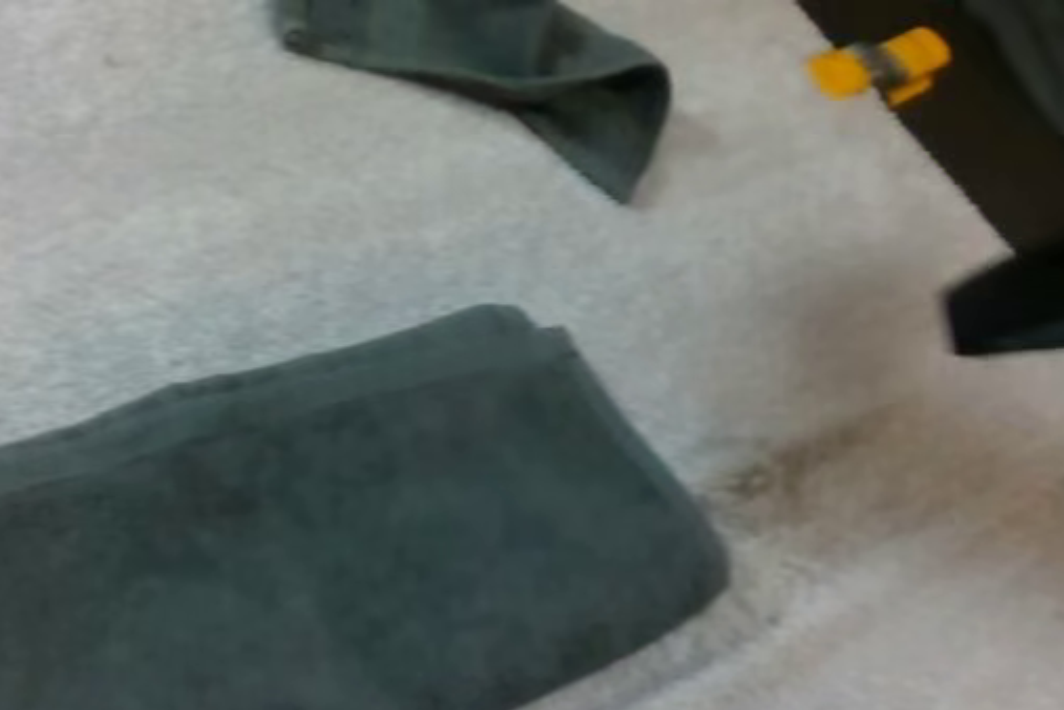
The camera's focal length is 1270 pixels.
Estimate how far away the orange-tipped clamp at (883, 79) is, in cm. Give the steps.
Actual size ≈ 3.1 cm
Edge pixels: (875, 45), (891, 106)
Size in the image = √((891 - 875)² + (106 - 45)²) = 63 px
Depth = focal length × actual size / size in the image = 1270 × 3.1 / 63 = 62.5 cm
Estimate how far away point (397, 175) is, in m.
0.465
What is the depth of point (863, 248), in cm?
55.9
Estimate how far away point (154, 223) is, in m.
0.416
